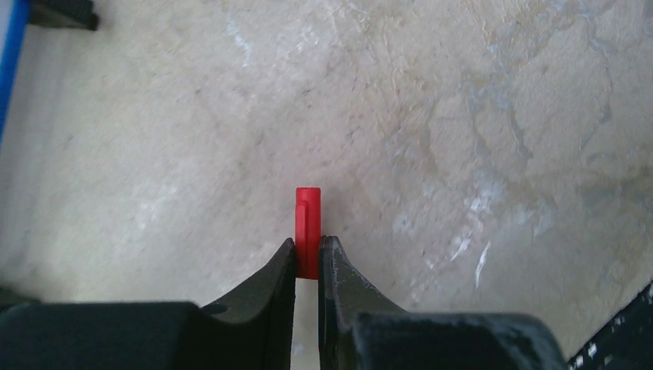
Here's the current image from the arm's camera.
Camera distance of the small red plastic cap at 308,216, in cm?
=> 13.8 cm.
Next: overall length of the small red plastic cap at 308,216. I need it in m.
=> 0.038 m.
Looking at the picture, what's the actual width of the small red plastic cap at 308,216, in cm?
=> 1.1 cm.
